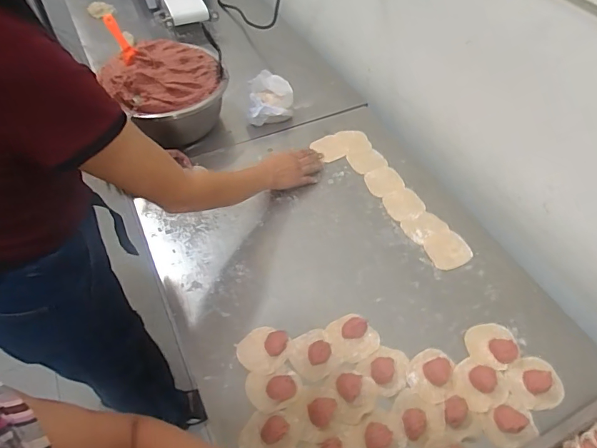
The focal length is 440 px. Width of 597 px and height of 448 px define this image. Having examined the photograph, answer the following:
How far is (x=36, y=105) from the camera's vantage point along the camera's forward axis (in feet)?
1.682

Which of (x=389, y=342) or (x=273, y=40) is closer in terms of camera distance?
(x=389, y=342)

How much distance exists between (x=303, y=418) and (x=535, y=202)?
0.570 meters

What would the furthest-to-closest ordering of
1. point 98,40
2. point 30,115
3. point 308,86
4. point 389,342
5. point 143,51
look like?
point 98,40, point 308,86, point 143,51, point 389,342, point 30,115

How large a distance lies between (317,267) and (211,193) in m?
0.243

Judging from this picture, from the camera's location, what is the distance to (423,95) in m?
1.016

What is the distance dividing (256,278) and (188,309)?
130 mm

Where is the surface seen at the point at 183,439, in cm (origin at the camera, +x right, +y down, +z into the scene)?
(-10.6, 19.8, 40.0)

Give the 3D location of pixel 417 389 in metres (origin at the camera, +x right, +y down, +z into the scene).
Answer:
(0.183, 0.256, 0.673)

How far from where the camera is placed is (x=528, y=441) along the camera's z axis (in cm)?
61.6

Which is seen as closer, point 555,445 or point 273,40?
point 555,445

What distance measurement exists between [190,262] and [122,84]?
0.434 metres

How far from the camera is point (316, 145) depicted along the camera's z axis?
1.049 m

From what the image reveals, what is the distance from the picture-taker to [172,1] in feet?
4.789

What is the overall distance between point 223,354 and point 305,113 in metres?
0.694

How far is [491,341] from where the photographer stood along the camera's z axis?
0.717 m

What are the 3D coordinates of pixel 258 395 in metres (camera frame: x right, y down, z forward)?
(-0.062, 0.262, 0.666)

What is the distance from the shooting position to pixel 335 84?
1.270 m

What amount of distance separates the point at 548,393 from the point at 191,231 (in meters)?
0.678

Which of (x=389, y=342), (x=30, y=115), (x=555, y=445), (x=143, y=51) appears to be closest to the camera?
(x=30, y=115)

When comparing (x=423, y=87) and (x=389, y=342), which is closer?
(x=389, y=342)

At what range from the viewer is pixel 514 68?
2.570ft

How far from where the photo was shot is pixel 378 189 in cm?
94.5
